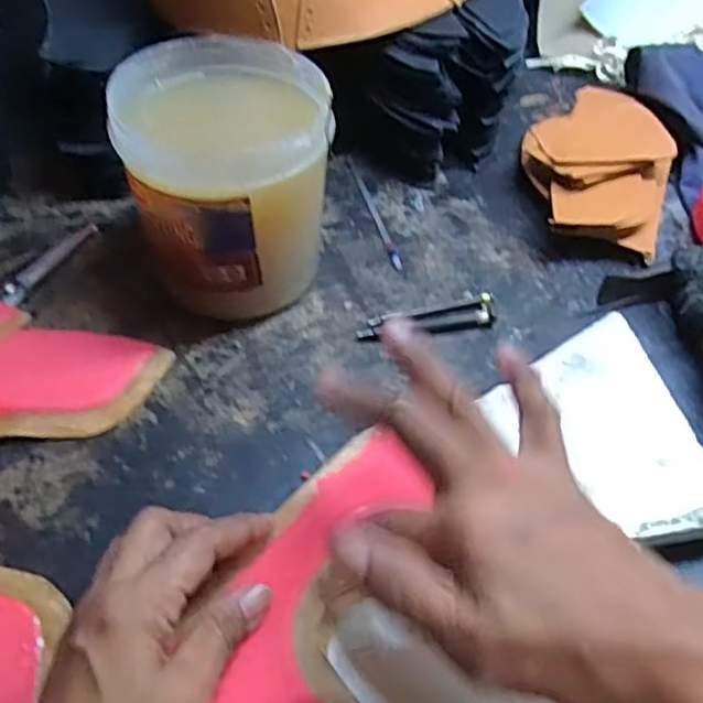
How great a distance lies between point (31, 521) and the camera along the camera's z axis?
1.177 feet

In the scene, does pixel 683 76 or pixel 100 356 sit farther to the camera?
pixel 683 76

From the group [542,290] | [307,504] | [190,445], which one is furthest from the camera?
[542,290]

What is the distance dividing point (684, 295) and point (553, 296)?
8.1 cm

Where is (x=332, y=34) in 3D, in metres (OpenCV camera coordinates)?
(-0.013, -0.212, 0.478)

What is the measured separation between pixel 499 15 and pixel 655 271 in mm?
216

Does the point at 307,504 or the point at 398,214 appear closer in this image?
the point at 307,504

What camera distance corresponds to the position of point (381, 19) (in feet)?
1.583

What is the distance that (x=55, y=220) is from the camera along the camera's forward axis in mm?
508

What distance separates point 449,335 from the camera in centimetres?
45.6

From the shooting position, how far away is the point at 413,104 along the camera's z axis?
527 millimetres

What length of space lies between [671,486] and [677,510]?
0.51 inches

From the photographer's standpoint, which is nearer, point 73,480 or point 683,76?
point 73,480

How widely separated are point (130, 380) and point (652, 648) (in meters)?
0.308

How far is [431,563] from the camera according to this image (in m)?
0.231

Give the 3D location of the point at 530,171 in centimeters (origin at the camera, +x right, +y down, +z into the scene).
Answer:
(13.5, -13.6, 53.9)

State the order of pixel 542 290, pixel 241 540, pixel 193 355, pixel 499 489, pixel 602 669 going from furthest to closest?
pixel 542 290 > pixel 193 355 > pixel 241 540 > pixel 499 489 > pixel 602 669

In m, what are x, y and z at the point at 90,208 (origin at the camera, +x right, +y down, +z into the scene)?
(-0.190, -0.104, 0.520)

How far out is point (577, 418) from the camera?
0.394 meters

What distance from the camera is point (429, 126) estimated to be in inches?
20.92

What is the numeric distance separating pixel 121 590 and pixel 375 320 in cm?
24.7

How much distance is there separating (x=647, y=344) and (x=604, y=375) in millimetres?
73

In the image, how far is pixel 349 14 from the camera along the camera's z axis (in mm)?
475
